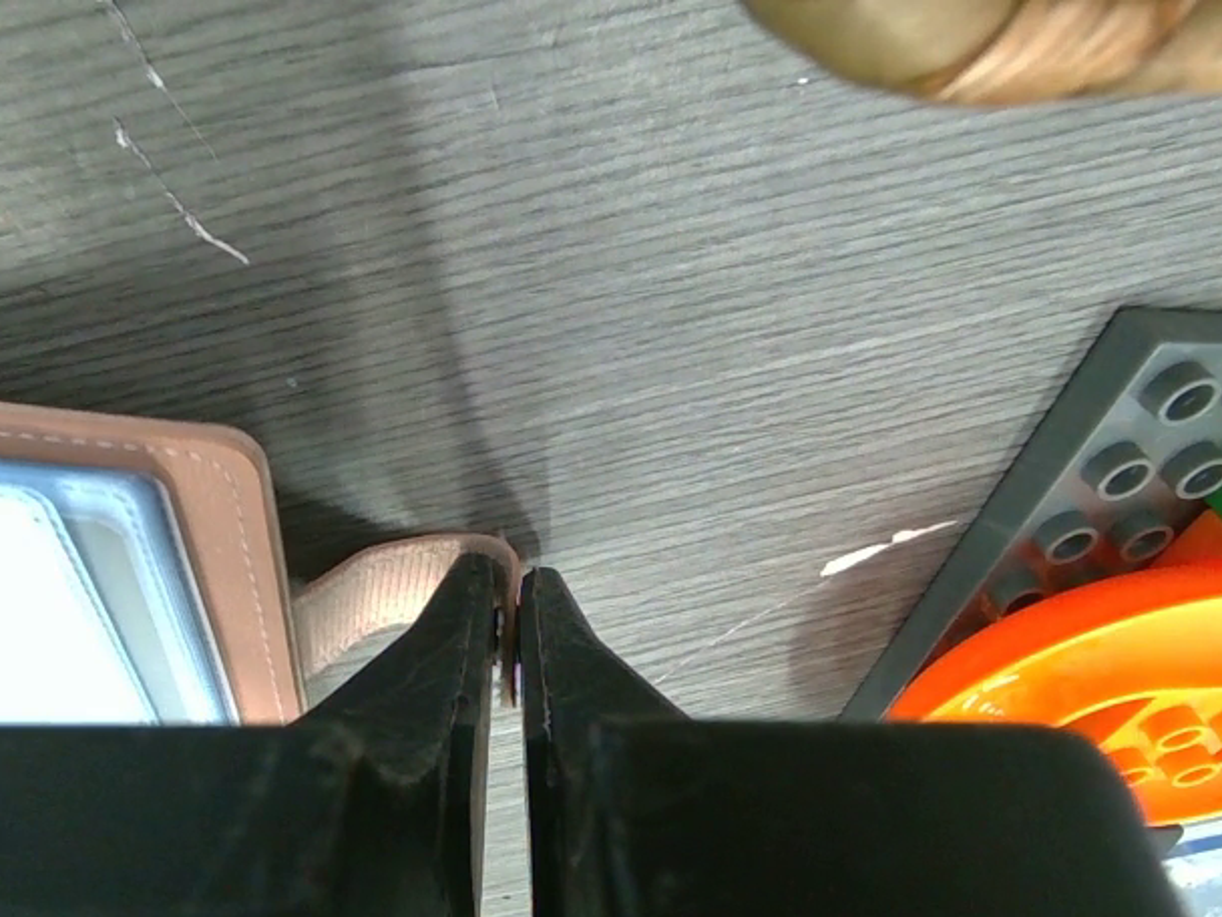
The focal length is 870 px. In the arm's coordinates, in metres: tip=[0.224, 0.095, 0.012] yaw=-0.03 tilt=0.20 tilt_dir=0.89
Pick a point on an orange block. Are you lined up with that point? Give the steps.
Orange block: at (1144, 662)
Spot straight below the gripper: (504, 563)
Gap right in the image ≈ 0.116 m
Gap up in the image ≈ -0.016 m
Image right, in the arm's axes = (cos(yaw), sin(yaw)) = (cos(-0.03), sin(-0.03)) = (1.000, -0.030)
Image up, in the arm's axes = (-sin(yaw), cos(yaw)) = (0.030, 1.000)
Move = gap right × image right + gap up × image up = 0.116 × (1.000, -0.030) + (-0.016) × (0.030, 1.000) = (0.116, -0.019) m
New position = tip + move = (0.224, 0.095) + (0.116, -0.019) = (0.340, 0.076) m
Distance to move = √(0.116² + (-0.019)²) = 0.118 m
Lined up (within 0.02 m)? 0.118 ≥ 0.02, so no
